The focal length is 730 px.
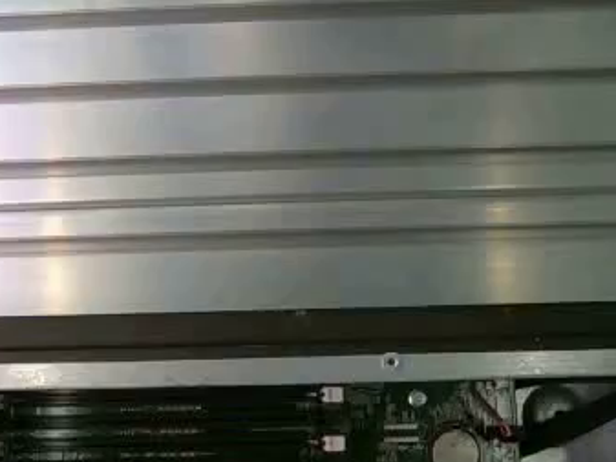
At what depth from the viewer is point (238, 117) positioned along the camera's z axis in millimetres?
374

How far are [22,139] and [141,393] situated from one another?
0.15 meters

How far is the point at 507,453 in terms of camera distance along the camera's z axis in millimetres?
326

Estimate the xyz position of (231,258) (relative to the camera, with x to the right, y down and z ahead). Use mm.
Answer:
(-39, 14, 362)

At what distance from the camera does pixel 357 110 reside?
380 mm

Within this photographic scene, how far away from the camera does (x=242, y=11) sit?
385 mm

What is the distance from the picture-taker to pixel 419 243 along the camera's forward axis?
0.37 m

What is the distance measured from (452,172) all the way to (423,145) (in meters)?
0.02

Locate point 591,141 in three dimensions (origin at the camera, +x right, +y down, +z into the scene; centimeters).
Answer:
(14.1, -4.4, 38.7)

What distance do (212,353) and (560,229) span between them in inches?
9.97

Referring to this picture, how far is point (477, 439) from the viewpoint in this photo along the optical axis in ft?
1.07

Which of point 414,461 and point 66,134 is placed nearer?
point 414,461

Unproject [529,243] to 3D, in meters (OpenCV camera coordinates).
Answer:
(0.109, 0.007, 0.376)

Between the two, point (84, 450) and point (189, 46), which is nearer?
point (84, 450)

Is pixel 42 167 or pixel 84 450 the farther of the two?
pixel 42 167

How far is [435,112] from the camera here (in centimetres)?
38.3

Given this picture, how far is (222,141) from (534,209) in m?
0.16

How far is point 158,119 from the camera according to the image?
0.37 metres

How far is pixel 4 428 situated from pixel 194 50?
0.21 m

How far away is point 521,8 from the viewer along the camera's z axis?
0.40m

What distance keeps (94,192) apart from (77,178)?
0.038 feet
